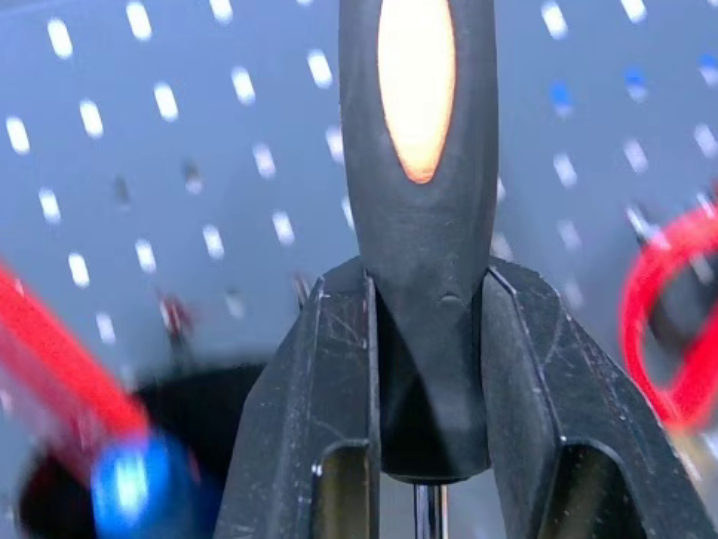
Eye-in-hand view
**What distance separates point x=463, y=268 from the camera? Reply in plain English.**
The range from the camera to point x=463, y=268 is 8.4 cm.

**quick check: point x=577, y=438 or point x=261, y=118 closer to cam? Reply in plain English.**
Between point x=577, y=438 and point x=261, y=118, the lens is nearest to point x=577, y=438.

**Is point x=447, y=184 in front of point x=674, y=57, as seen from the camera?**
Yes

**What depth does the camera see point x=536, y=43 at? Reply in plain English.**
From the viewpoint of this photo, point x=536, y=43 is 16.8 cm away.

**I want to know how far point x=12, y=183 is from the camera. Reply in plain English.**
In camera coordinates, point x=12, y=183 has a depth of 18.3 cm.

